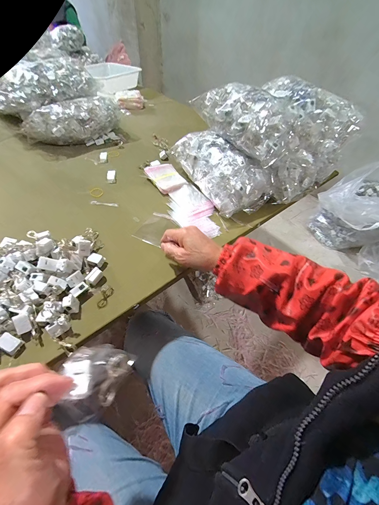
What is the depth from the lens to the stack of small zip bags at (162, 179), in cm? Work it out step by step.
Edges: (148, 166), (172, 192)
Physical size parallel to the image plane ≈ 9.4 cm
Size in pixels = sqrt((172 - 148)^2 + (192 - 166)^2) = 35 px
Focal length ≈ 220 px
Depth = focal length * physical size / size in pixels = 220 * 9.4 / 35 = 59.1 cm
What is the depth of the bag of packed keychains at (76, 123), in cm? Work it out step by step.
Edges: (21, 132), (120, 113)
Physical size parallel to the image plane ≈ 30.5 cm
Size in pixels = sqrt((120 - 21)^2 + (132 - 113)^2) = 101 px
Depth = focal length * physical size / size in pixels = 220 * 30.5 / 101 = 66.4 cm
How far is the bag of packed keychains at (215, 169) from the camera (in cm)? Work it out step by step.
Edges: (189, 133), (257, 210)
Physical size parallel to the image plane ≈ 25.3 cm
Size in pixels = sqrt((257 - 189)^2 + (210 - 133)^2) = 103 px
Depth = focal length * physical size / size in pixels = 220 * 25.3 / 103 = 54.0 cm
